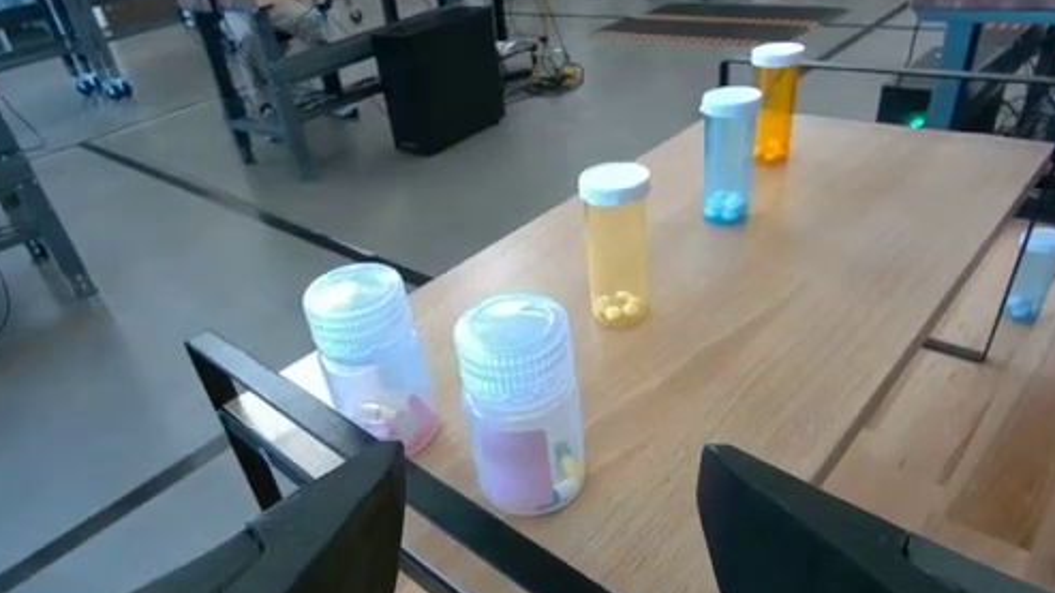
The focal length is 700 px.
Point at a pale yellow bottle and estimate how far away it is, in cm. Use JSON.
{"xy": [615, 183], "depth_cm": 26.0}
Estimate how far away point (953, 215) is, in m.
0.323
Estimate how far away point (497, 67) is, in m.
3.430
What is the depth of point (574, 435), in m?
0.208
